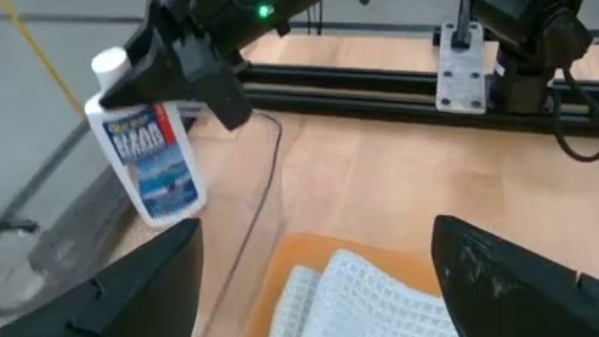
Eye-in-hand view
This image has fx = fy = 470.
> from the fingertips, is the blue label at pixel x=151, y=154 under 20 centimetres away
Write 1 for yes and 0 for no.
0
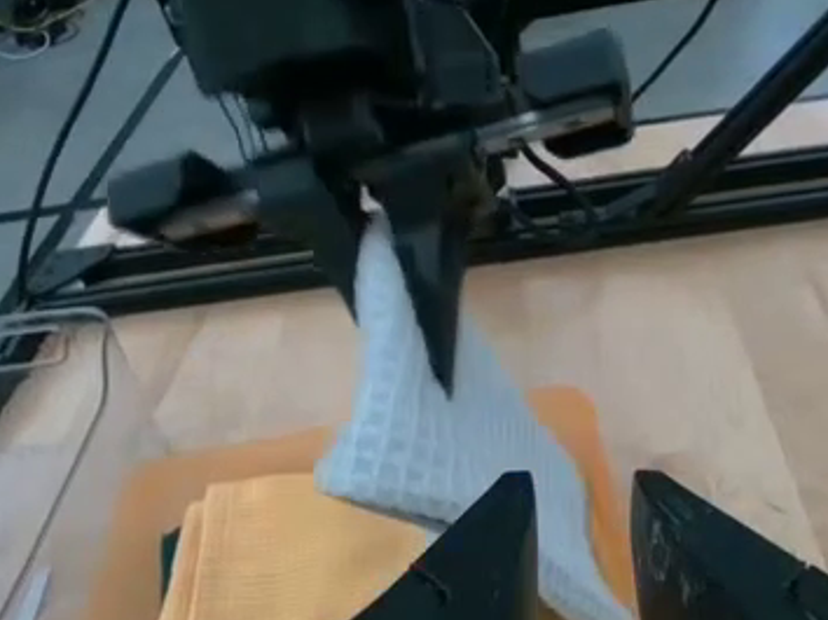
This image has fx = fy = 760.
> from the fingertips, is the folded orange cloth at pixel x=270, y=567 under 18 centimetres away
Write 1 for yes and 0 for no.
0
